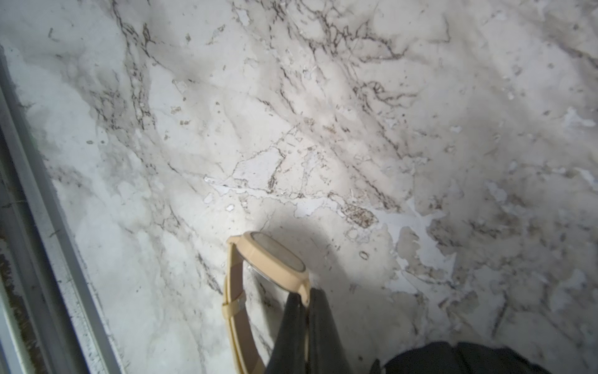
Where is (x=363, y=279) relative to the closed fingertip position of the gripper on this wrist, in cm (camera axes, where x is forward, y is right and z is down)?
(1.4, 3.3, -0.5)

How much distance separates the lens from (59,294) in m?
0.144

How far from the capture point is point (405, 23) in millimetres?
123

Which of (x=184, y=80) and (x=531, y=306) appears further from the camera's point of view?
(x=184, y=80)

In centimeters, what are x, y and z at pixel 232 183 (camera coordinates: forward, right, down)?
(12.3, -4.0, -0.1)

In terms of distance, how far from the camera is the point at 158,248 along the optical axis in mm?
123

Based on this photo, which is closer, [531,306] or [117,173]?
[531,306]

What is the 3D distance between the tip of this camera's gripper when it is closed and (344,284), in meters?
0.027

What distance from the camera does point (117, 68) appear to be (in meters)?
0.141

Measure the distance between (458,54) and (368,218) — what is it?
0.100 metres

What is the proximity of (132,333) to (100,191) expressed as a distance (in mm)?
81

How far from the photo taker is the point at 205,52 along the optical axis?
0.135 m

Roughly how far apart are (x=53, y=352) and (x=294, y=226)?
171 mm

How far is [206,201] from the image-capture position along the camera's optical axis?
123 mm

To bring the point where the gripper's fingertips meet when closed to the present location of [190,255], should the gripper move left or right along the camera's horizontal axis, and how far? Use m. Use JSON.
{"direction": "left", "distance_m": 0.064}

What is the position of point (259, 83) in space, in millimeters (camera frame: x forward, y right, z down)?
(129, -25, -58)

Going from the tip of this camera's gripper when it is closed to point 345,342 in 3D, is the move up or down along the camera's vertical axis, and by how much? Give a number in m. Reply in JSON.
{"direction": "down", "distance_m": 0.024}

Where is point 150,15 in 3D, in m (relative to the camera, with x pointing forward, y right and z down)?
(0.143, -0.103, -0.108)

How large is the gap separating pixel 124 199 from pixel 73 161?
0.046 meters

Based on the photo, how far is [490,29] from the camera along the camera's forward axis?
0.117 metres

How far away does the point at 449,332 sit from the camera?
0.336 feet

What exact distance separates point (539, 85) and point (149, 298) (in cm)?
24.1

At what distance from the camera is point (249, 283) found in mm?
115

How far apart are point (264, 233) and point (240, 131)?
58mm
